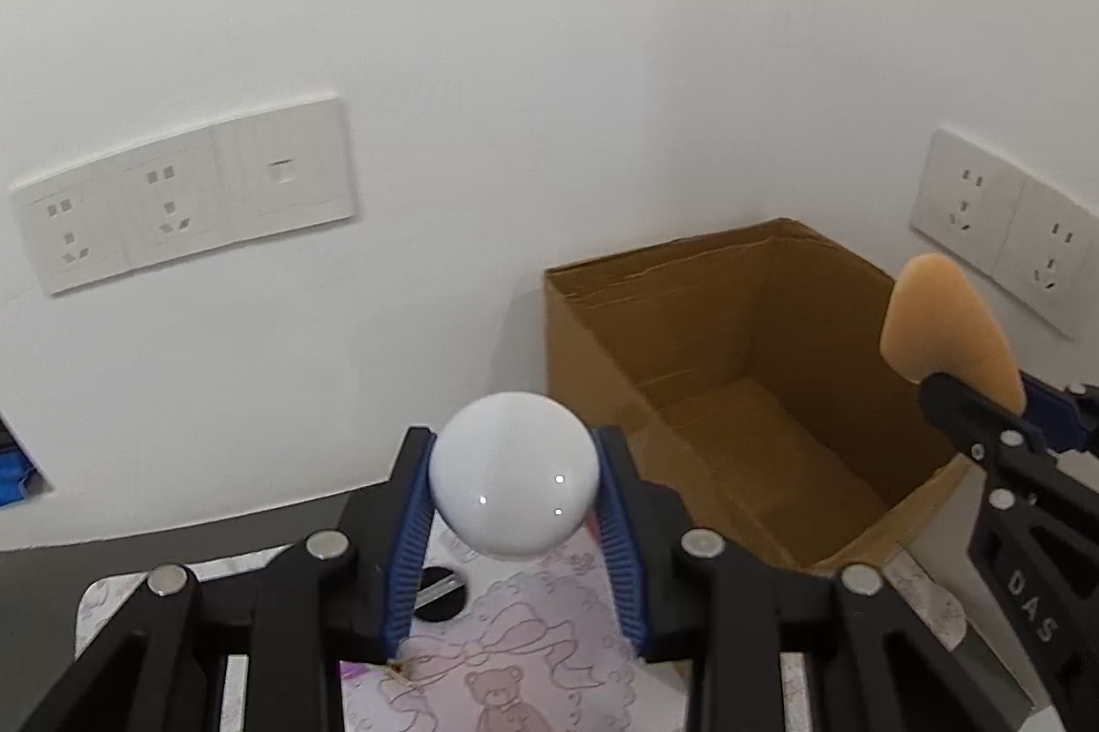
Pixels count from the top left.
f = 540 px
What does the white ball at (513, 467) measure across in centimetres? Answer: About 3.4 cm
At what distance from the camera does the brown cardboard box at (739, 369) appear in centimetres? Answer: About 59.1 cm
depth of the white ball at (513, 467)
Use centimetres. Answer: About 9.9 cm
